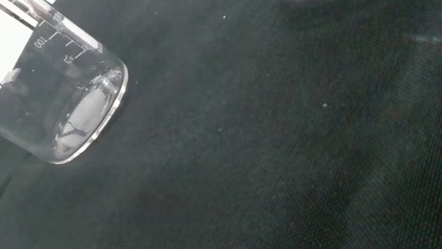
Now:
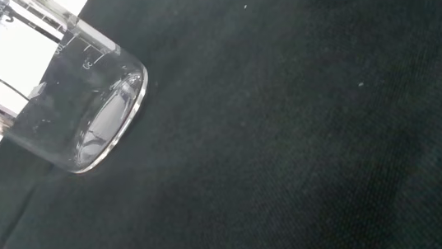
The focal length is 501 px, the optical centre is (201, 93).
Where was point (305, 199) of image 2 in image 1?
[273, 203]
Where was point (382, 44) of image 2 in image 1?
[344, 70]
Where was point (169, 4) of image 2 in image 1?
[148, 3]
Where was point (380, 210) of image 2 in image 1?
[335, 217]
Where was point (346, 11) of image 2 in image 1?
[315, 35]
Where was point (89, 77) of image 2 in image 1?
[72, 74]
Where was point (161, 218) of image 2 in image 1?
[141, 213]
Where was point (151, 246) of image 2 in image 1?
[132, 237]
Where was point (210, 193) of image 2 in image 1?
[188, 192]
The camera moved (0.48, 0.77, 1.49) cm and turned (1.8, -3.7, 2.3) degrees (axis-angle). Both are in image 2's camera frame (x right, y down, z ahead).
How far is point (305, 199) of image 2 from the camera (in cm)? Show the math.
Match in image 1: (273, 203)
Lens distortion: small
With the camera's turn undone = (273, 203) rotated by (-1.8, 3.7, -2.3) degrees = (312, 217)
Shift in y = 217 - 199 = 18 px
Pixels from centre = 217 - 93 = 124 px
Depth = (focal length · move down - pixels from centre · move ahead) / shift = (501 · 0.77 - 124 · 1.49) / 18 = (385.77 - 184.76) / 18 = 201.01 / 18 = 11.2 cm
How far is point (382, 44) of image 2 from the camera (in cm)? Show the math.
Match in image 1: (344, 70)
Lens distortion: small
With the camera's turn undone = (344, 70) rotated by (-1.8, 3.7, -2.3) degrees = (379, 79)
Shift in y = 79 - 44 = 35 px
Pixels from centre = 79 - 93 = -14 px
Depth = (focal length · move down - pixels from centre · move ahead) / shift = (501 · 0.77 - (-14) · 1.49) / 35 = (385.77 - (-20.86)) / 35 = 406.63 / 35 = 11.6 cm
